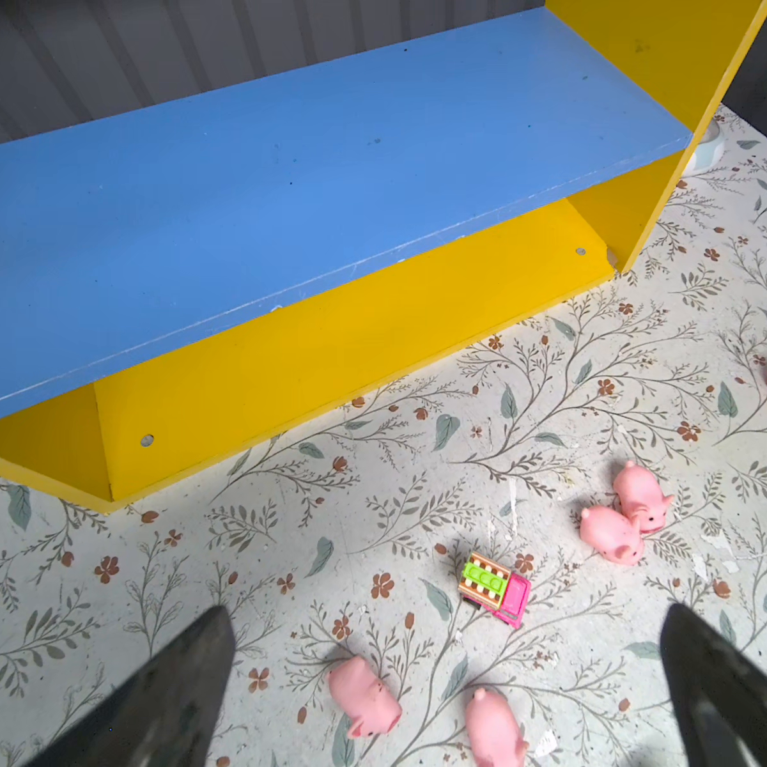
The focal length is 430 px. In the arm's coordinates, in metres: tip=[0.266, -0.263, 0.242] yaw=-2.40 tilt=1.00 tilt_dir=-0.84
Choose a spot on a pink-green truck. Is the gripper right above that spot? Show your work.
Pink-green truck: at (494, 588)
Spot straight below the gripper: (438, 650)
Error right in the image ≈ 0.036 m
Error up in the image ≈ 0.032 m
Image right, in the arm's axes = (cos(yaw), sin(yaw)) = (cos(-2.40), sin(-2.40)) = (-0.737, -0.675)
Image up, in the arm's axes = (-sin(yaw), cos(yaw)) = (0.675, -0.737)
Move = error right × image right + error up × image up = 0.036 × (-0.737, -0.675) + 0.032 × (0.675, -0.737) = (-0.005, -0.048) m
Goal = tip + move = (0.266, -0.263) + (-0.005, -0.048) = (0.261, -0.311) m
Length of the move = √((-0.005)² + (-0.048)²) = 0.048 m
Lined up (within 0.02 m)? 0.048 ≥ 0.02, so no
